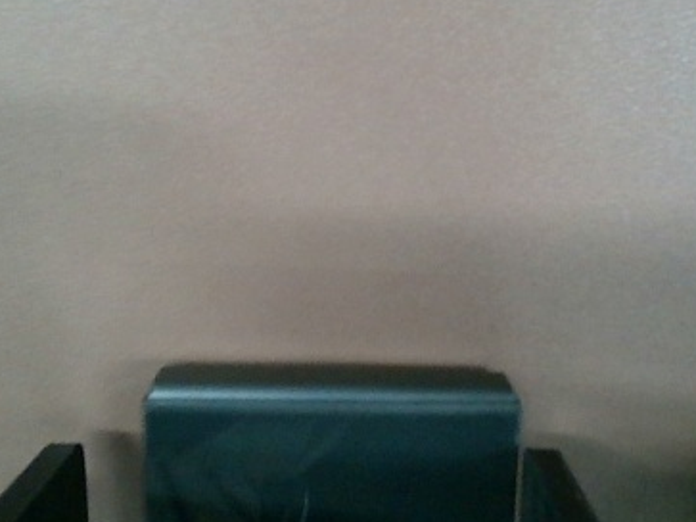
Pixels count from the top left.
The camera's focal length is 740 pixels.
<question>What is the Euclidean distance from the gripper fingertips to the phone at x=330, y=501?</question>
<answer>18 millimetres.</answer>
